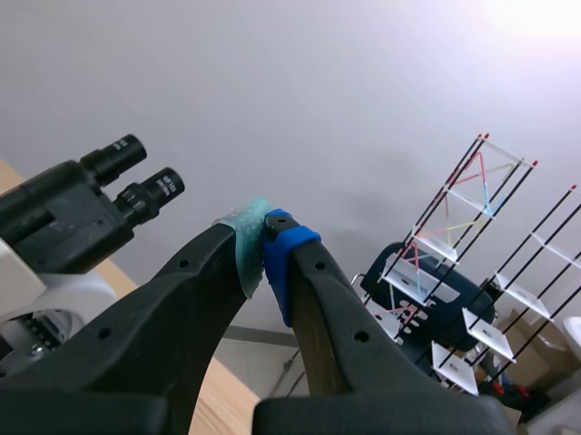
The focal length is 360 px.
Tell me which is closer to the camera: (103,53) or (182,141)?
(103,53)

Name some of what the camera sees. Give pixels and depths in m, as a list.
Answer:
- eyepieces (152, 189): 0.305 m

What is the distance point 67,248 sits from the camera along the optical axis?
255mm

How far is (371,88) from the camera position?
1.09m

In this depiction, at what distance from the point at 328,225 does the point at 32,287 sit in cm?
116.3

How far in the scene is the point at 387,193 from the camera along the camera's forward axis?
1312mm

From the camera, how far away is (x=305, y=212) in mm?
1311

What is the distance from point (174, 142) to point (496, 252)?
4.208ft

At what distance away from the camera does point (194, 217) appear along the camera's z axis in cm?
123.6

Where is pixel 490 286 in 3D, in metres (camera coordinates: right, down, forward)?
(0.668, 0.246, 1.210)

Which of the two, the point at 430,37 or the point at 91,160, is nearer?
the point at 91,160

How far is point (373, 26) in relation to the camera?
998mm

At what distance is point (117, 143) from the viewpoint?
0.33 m

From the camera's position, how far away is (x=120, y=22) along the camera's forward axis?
2.947 feet

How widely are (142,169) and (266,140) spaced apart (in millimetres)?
399

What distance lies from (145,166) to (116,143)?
0.84m

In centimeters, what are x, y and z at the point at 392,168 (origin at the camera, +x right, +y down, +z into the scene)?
(34.0, -16.8, 125.7)

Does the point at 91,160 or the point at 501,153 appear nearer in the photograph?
the point at 91,160
